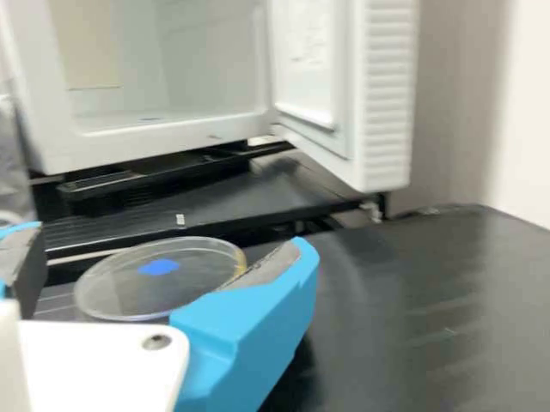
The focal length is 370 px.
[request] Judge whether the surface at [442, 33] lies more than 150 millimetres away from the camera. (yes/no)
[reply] Yes.
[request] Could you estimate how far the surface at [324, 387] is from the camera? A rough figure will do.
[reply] 14 centimetres.
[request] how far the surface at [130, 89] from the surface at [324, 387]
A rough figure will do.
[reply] 65 centimetres.
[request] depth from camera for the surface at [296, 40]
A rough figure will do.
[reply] 39 centimetres.
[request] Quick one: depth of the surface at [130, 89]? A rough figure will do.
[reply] 66 centimetres.
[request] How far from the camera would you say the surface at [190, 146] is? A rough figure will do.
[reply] 47 centimetres.
